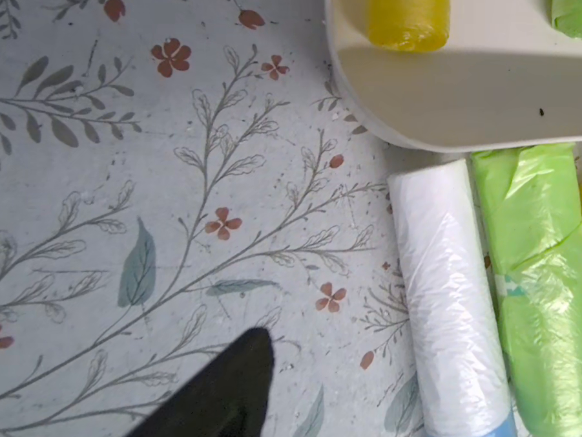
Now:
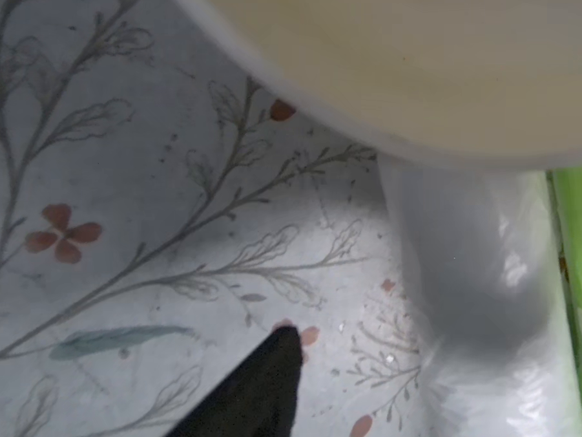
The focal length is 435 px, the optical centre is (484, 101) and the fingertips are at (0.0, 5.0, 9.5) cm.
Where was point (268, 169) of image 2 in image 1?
[326, 194]
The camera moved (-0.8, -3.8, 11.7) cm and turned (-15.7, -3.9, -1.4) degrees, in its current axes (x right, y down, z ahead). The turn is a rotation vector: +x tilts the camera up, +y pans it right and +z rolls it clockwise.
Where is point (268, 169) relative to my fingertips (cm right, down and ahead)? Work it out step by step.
Match in image 1: (326, 194)
Lens distortion: small
With the camera's turn undone = (326, 194) rotated by (15.7, 3.9, 1.4) degrees = (361, 69)
Shift in y = 69 − 169 = -100 px
Pixels from centre = 69 − 101 = -32 px
Depth = (focal length × move down − pixels from centre × move ahead) / shift = (435 × (-3.8) − (-32) × 11.7) / (-100) = (-1653 − (-374.4)) / (-100) = -1278.6 / (-100) = 12.8 cm
Right of the camera = (x − centre x) × depth / focal length = (268 − 484) × 12.8 / 435 = -6.4 cm
Down from the camera = (y − centre y) × depth / focal length = (169 − 101) × 12.8 / 435 = 2.0 cm
Offset = (right, down, depth) − fingertips = (-6.4, 2.0, 12.8) − (0.0, 5.0, 9.5) = (-6.4, -3.0, 3.3) cm
If I closed now, would that point be between the fingertips? no
